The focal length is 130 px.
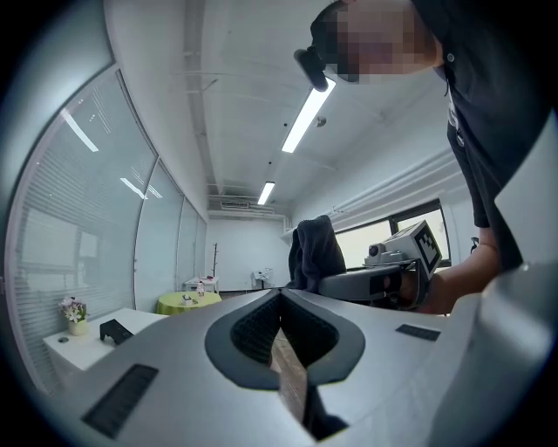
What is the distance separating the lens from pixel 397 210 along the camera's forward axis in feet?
5.841

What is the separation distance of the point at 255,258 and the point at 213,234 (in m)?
1.588

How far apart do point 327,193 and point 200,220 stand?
10.900ft

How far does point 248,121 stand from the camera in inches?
76.52

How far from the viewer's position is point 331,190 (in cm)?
286.8

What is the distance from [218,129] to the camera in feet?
6.432

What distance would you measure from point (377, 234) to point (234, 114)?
3375 mm

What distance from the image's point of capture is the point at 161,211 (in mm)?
1387

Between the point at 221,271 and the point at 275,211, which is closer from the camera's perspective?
the point at 221,271

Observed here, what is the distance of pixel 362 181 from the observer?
214.5 cm

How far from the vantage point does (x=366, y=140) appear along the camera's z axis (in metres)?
1.973

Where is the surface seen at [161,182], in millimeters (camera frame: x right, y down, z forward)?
(-1512, -537, 1330)

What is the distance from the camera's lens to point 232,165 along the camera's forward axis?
2947 mm

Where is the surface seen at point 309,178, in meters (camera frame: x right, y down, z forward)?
(0.824, -1.231, 3.375)

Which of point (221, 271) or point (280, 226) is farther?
point (280, 226)

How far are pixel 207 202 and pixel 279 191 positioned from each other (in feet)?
7.265

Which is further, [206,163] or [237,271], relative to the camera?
[237,271]
